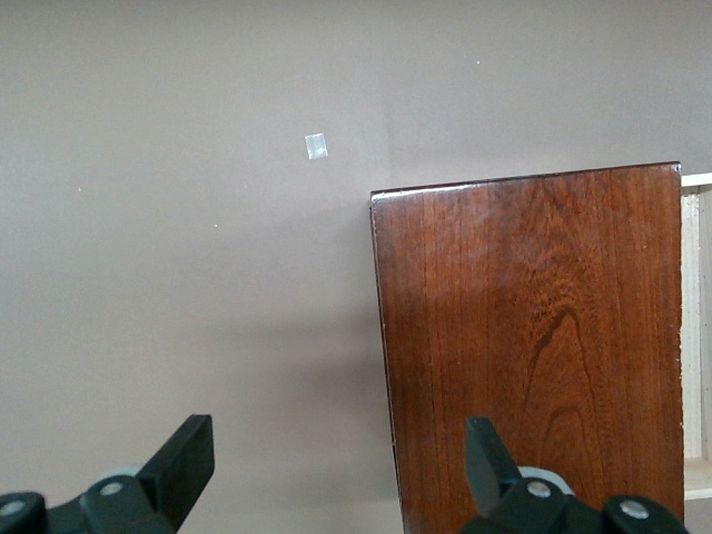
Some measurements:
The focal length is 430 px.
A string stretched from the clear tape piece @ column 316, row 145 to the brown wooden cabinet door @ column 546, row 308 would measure 0.346 m.
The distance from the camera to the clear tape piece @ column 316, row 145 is 0.555 m.
